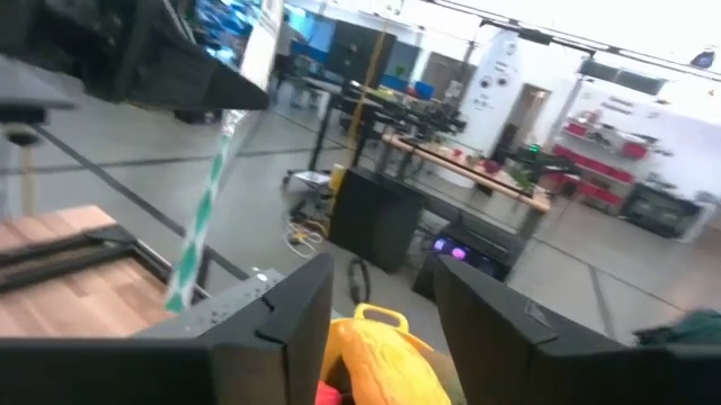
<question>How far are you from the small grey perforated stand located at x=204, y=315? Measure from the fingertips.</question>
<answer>32.2 cm.</answer>
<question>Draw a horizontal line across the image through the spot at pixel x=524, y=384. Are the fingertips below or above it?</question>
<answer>Above.</answer>
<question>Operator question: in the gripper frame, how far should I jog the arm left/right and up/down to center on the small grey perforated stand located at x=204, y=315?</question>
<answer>Left: 16.7 cm, then down: 17.9 cm.</answer>
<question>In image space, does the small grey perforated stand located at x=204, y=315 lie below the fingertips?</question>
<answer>Yes.</answer>
